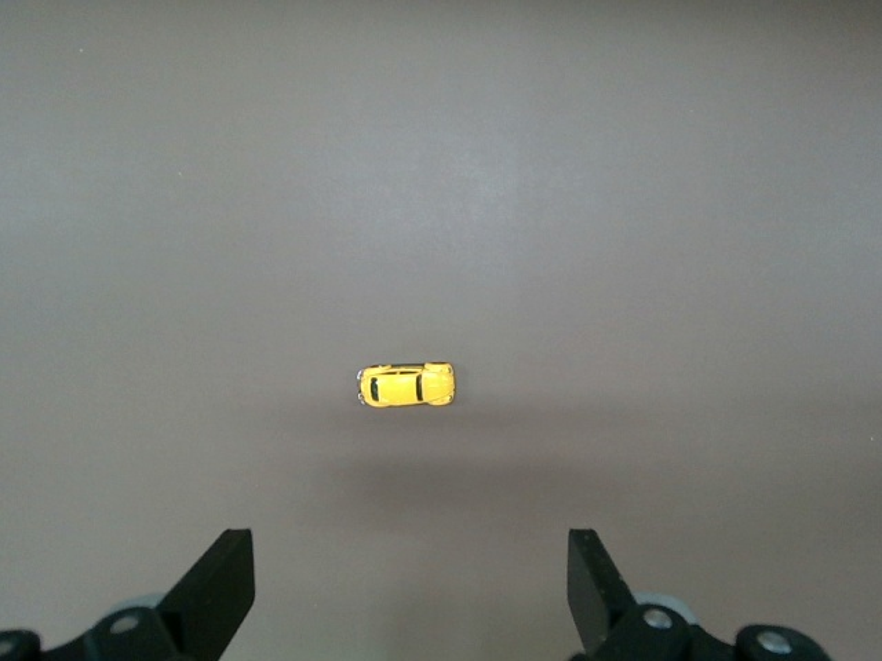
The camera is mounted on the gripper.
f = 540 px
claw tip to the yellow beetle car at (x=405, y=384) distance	0.42 m
